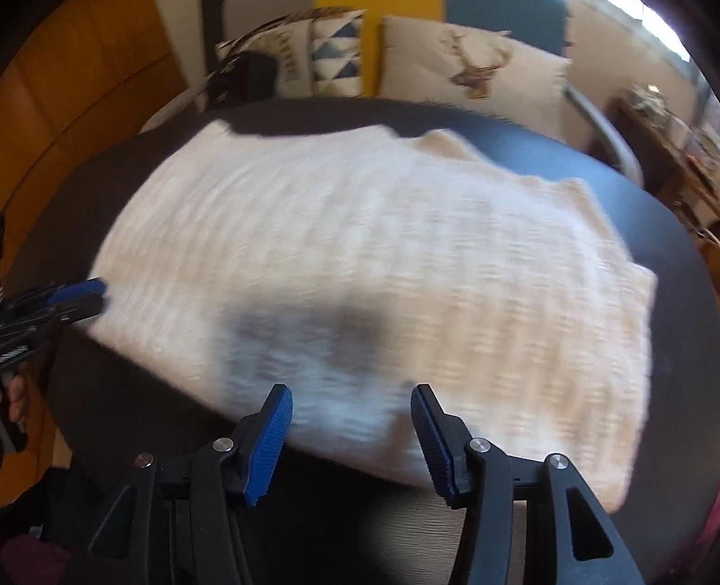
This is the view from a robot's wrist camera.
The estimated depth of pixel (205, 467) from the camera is 5.9 cm.
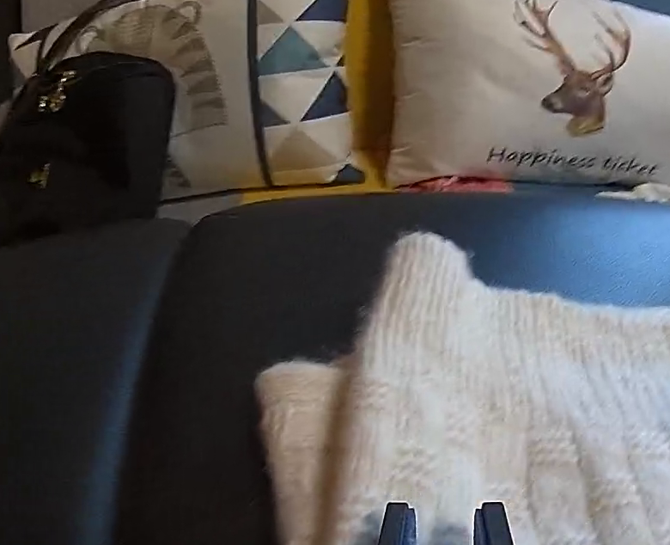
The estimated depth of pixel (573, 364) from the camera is 18.0 cm.
